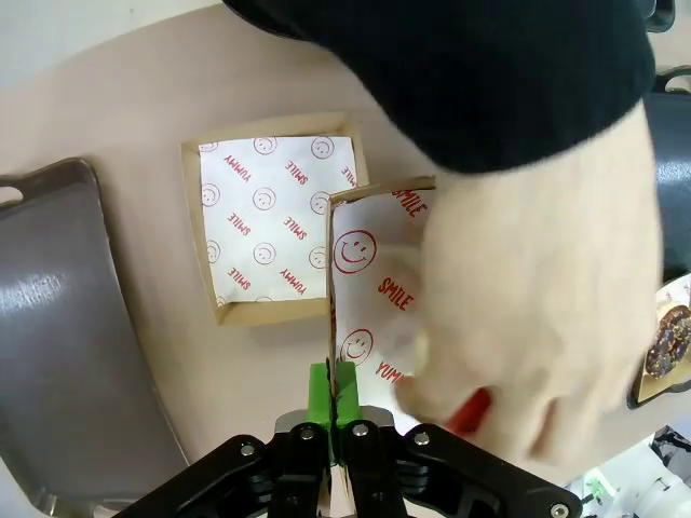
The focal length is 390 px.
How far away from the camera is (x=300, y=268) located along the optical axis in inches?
12.27

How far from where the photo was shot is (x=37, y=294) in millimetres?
289

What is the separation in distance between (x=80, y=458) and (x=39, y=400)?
0.259ft

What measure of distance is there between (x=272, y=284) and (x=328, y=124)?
0.134 metres

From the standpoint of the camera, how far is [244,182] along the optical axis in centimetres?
29.2

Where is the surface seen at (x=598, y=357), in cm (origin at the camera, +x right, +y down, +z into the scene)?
(9.0, 3.3, 11.6)

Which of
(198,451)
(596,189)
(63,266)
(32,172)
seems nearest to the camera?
(596,189)

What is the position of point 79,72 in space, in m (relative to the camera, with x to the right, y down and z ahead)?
(-0.235, -0.169, 0.258)

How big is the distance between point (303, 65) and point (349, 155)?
8.3 centimetres

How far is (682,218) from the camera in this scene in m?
0.342

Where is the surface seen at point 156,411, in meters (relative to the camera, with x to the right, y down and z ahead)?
(-0.179, 0.140, 0.322)

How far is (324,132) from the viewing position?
29.1 centimetres

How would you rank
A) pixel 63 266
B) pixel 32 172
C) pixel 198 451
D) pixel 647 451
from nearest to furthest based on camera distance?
pixel 32 172 → pixel 63 266 → pixel 198 451 → pixel 647 451

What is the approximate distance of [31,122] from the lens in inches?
10.24

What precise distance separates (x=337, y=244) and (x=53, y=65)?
1.105 feet

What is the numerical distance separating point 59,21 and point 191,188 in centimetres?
23.1

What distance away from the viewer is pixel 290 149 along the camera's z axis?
0.951 ft

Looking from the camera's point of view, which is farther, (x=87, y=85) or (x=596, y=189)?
(x=87, y=85)

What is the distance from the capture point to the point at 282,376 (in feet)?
1.083

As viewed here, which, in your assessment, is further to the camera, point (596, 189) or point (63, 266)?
point (63, 266)

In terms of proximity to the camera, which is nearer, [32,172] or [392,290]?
[392,290]

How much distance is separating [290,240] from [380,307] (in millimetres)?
164

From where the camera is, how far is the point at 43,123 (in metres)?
0.262
